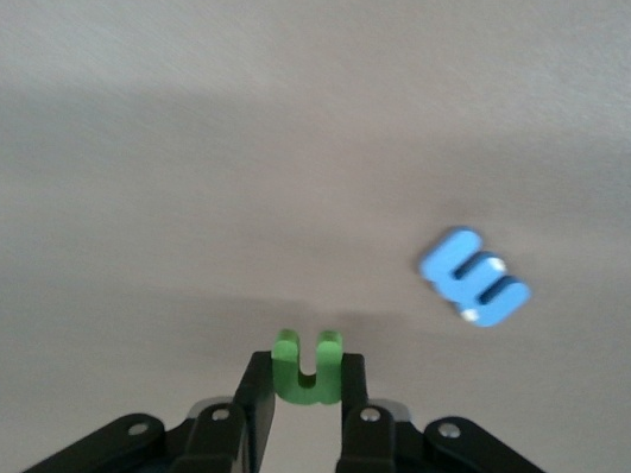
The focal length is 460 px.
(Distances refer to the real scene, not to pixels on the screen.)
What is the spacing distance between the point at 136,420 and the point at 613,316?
0.169 meters

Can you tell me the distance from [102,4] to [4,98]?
5.5 cm

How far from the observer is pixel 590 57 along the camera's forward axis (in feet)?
0.491

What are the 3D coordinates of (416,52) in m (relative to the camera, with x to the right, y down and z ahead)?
(0.035, -0.064, 0.157)

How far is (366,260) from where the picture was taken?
0.179 meters

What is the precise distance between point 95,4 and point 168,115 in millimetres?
46

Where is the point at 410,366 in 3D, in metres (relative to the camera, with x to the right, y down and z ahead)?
(0.039, 0.053, 0.188)

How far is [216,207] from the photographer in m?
0.181

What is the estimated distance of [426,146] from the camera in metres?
0.165

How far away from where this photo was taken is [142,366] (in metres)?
0.205

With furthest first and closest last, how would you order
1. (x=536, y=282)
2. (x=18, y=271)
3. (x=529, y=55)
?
1. (x=18, y=271)
2. (x=536, y=282)
3. (x=529, y=55)

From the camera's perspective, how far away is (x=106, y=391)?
8.28 inches

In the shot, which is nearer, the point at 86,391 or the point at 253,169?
the point at 253,169

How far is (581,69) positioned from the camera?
151mm

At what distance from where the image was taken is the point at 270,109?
0.169 metres

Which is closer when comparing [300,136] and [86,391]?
[300,136]

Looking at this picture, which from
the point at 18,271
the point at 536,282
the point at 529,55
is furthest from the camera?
the point at 18,271

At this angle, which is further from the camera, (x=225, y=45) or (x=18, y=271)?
(x=18, y=271)

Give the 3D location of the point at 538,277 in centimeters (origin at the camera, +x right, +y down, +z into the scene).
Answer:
(8.5, 1.6, 17.2)

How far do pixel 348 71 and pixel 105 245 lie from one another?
4.71 inches

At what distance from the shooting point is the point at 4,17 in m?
0.172
